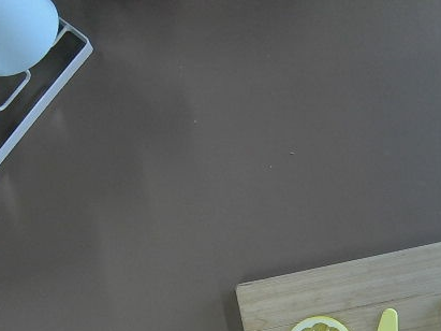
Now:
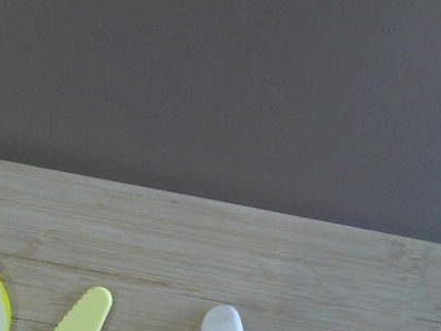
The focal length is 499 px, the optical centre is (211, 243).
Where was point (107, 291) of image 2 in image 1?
[392, 309]
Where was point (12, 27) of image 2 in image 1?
[286, 205]
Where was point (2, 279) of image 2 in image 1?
[342, 323]
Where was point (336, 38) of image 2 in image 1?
[438, 145]
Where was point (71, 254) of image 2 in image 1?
[367, 298]
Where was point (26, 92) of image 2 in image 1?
[305, 233]
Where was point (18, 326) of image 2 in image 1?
out of view
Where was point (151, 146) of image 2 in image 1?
[374, 233]
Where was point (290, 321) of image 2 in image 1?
out of view
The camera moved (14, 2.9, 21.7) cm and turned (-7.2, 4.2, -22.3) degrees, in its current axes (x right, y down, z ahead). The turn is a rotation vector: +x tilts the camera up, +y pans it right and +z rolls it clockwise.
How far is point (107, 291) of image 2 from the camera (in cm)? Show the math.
Same point in image 1: (392, 309)
Lens distortion: small
Corrected for the turn = (392, 309) rotated by (7.2, -4.2, 22.3) degrees = (325, 301)
Shift in x = 325 - 107 = 218 px
Pixels from centre = 325 - 211 = 114 px
Depth = (focal length * move right - pixels from centre * move ahead) / shift = (499 * 14 - 114 * 21.7) / 218 = (6986 - 2473.8) / 218 = 4512.2 / 218 = 20.7 cm
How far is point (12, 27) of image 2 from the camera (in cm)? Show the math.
Same point in image 1: (286, 205)
Lens distortion: small
Corrected for the turn = (286, 205) rotated by (7.2, -4.2, 22.3) degrees = (271, 168)
Shift in x = 271 - 12 = 259 px
Pixels from centre = 271 - 211 = 60 px
Depth = (focal length * move right - pixels from centre * move ahead) / shift = (499 * 14 - 60 * 21.7) / 259 = (6986 - 1302) / 259 = 5684 / 259 = 21.9 cm
